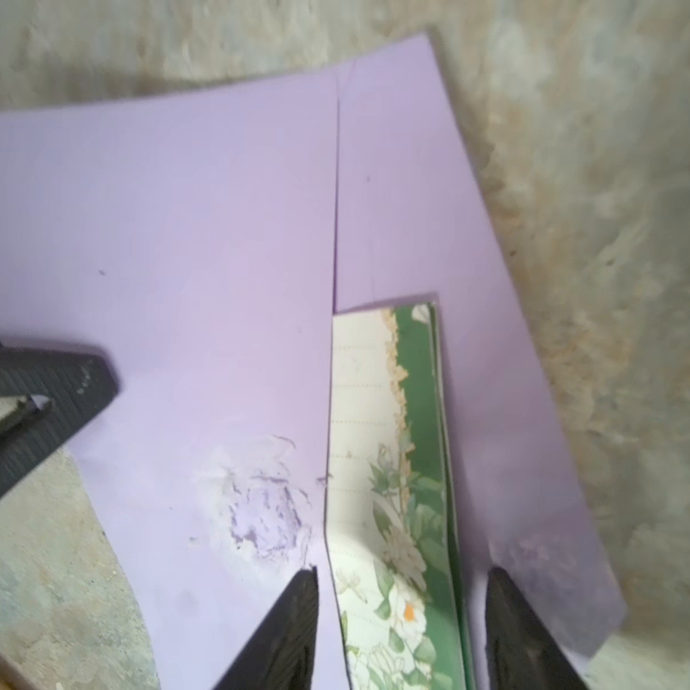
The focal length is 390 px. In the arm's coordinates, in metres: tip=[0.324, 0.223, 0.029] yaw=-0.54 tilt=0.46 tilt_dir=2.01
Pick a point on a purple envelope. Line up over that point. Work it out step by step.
Purple envelope: pixel (161, 231)
Going straight down, the gripper lands at: (400, 571)
Offset right in the picture ≈ -0.070 m
Offset up in the picture ≈ 0.083 m
Picture right, in the arm's axes = (cos(yaw), sin(yaw)) = (cos(-0.54), sin(-0.54)) = (0.858, -0.514)
Picture up, in the arm's axes = (-sin(yaw), cos(yaw)) = (0.514, 0.858)
Move = offset right · picture right + offset up · picture up = -0.070 · (0.858, -0.514) + 0.083 · (0.514, 0.858) = (-0.017, 0.107) m
Goal = tip + move = (0.324, 0.223) + (-0.017, 0.107) = (0.307, 0.330) m
Distance to move = √((-0.017)² + 0.107²) = 0.108 m
Lined up already (within 0.02 m)? 0.108 ≥ 0.02, so no
